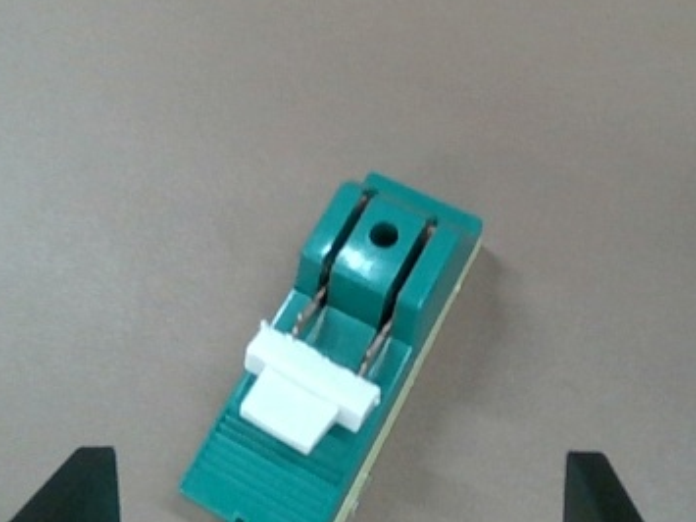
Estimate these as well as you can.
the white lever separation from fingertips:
4.7cm
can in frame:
0
